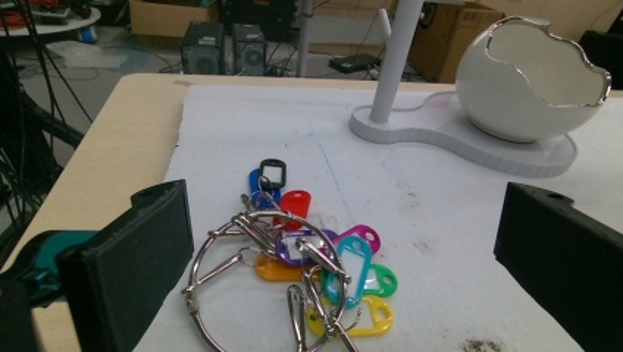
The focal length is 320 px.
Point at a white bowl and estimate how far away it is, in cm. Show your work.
Pixel: (532, 90)
Endpoints: (476, 40), (574, 128)
Size in pixels = sqrt((574 - 476)**2 + (128 - 40)**2) = 132 px
Actual size ~ 12.5 cm
Depth = focal length * actual size / size in pixels = 320 * 12.5 / 132 = 30.3 cm
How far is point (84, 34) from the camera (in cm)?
213.6
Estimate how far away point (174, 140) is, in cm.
32.3
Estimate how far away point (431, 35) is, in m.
2.29
